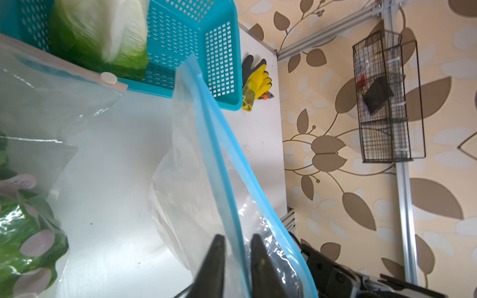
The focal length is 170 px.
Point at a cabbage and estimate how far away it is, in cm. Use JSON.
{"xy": [98, 30], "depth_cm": 19.2}
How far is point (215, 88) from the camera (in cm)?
43.1
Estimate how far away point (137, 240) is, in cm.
31.5
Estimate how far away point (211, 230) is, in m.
0.186
